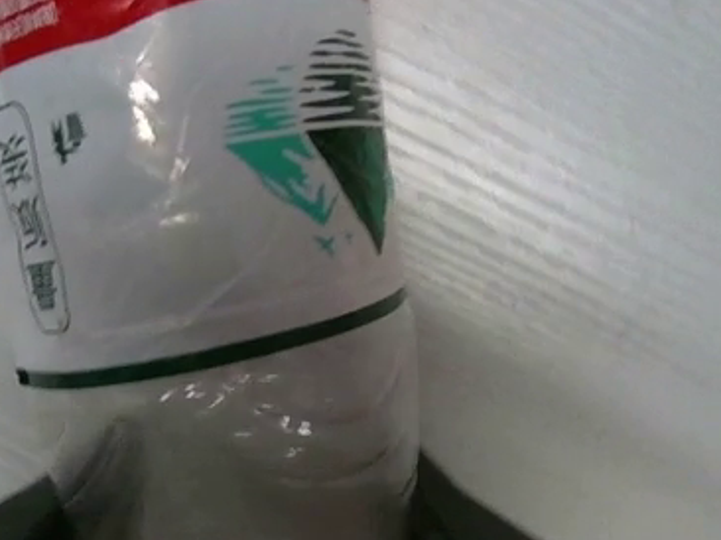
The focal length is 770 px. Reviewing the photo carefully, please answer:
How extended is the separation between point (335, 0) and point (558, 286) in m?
0.07

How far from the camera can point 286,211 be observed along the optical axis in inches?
3.81

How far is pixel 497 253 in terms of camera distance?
148mm

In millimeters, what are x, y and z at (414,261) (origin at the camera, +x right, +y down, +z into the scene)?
(10, -1, 147)

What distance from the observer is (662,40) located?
0.481 feet

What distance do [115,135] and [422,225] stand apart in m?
0.07

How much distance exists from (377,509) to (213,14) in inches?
2.69

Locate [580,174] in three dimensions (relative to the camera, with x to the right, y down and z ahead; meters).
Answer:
(0.040, -0.017, 0.147)

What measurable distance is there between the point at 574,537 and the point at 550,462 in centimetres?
1.6

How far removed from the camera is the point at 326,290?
0.10 metres

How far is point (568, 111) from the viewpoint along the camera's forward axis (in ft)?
0.48

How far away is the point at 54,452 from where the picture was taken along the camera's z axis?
4.00 inches

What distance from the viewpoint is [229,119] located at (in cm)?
9.3

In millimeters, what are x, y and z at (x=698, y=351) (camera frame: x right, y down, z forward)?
(63, 16, 150)

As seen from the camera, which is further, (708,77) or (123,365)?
(708,77)

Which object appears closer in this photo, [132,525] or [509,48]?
[132,525]

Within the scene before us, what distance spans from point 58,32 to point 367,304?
0.05 m

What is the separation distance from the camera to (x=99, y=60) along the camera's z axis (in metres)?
0.09

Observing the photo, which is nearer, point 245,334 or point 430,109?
point 245,334

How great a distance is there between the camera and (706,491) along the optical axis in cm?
15.1
